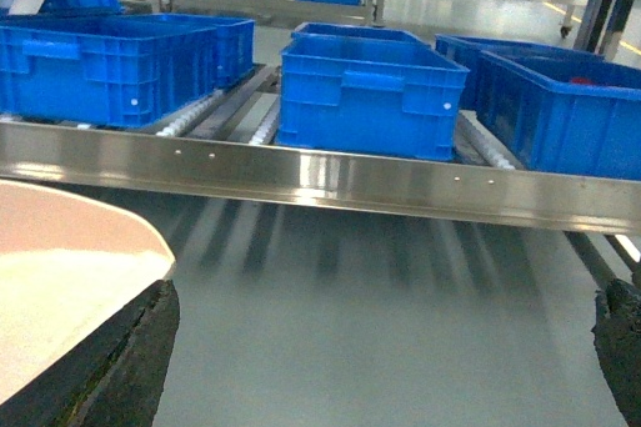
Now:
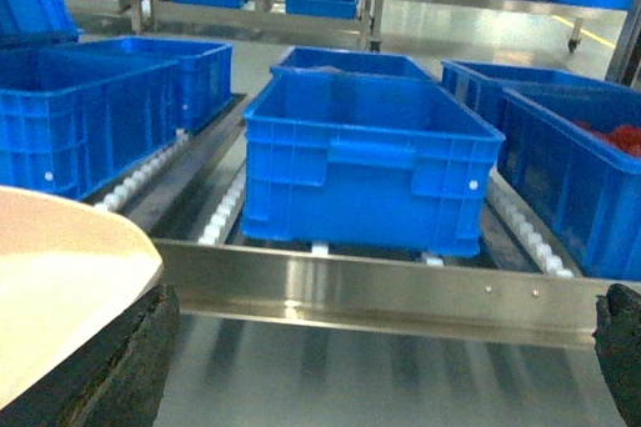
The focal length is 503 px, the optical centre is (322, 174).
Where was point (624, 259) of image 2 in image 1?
[555, 157]
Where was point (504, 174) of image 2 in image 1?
[480, 119]
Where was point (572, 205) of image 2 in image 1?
[524, 127]
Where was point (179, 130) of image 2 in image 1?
[215, 86]
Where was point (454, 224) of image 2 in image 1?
[432, 135]
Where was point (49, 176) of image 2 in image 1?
[134, 102]
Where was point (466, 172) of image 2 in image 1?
[442, 96]
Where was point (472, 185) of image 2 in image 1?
[446, 106]
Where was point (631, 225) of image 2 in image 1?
[561, 135]
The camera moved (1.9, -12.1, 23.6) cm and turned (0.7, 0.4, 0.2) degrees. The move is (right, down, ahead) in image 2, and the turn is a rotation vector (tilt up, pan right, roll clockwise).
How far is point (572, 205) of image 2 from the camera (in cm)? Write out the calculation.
Match in image 1: (524, 127)
Lens distortion: small
With the camera's turn undone = (524, 127) rotated by (-0.7, -0.4, -0.2) degrees = (520, 133)
Disparity in y = 133 - 205 = -72 px
Pixels from centre = 133 - 174 = -41 px
Depth = (focal length * move down - pixels from centre * move ahead) / disparity = (503 * (-12.1) - (-41) * 23.6) / (-72) = (-6086.3 - (-967.6)) / (-72) = -5118.7 / (-72) = 71.1 cm
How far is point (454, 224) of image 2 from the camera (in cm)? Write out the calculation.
Match in image 1: (432, 135)
Lens distortion: small
With the camera's turn undone = (432, 135) rotated by (-0.7, -0.4, -0.2) degrees = (428, 141)
Disparity in y = 141 - 224 = -83 px
Pixels from centre = 141 - 174 = -33 px
Depth = (focal length * move down - pixels from centre * move ahead) / disparity = (503 * (-12.1) - (-33) * 23.6) / (-83) = (-6086.3 - (-778.8)) / (-83) = -5307.5 / (-83) = 63.9 cm
